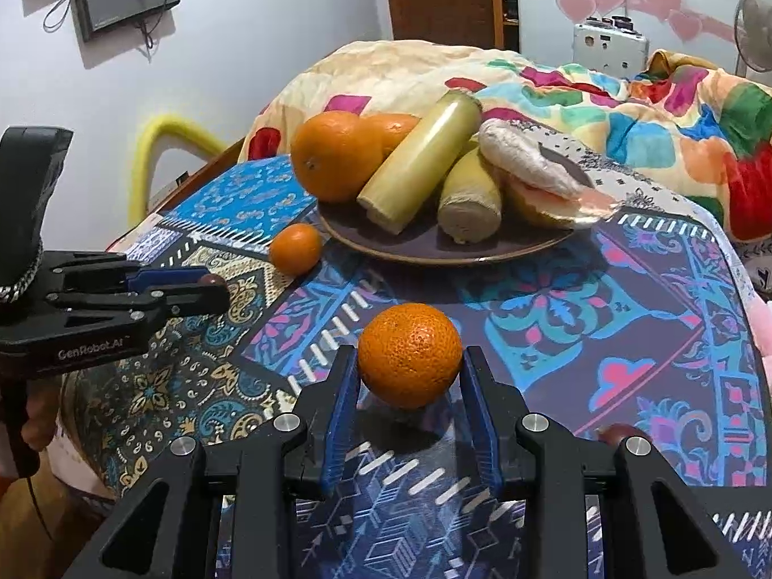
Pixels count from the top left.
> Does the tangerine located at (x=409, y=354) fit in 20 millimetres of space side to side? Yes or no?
No
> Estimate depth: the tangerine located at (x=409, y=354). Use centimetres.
Roughly 10.6 centimetres from the viewpoint.
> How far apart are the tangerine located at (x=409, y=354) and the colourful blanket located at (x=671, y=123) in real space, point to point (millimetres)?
Estimated: 646 millimetres.
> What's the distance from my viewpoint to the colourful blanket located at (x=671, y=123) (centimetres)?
Estimated at 44.5 centimetres.
